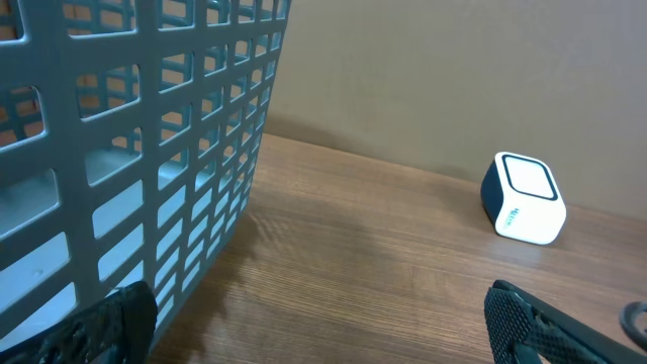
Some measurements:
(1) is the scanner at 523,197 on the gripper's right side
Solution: Yes
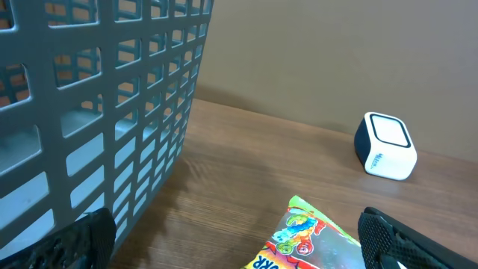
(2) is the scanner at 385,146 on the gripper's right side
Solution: Yes
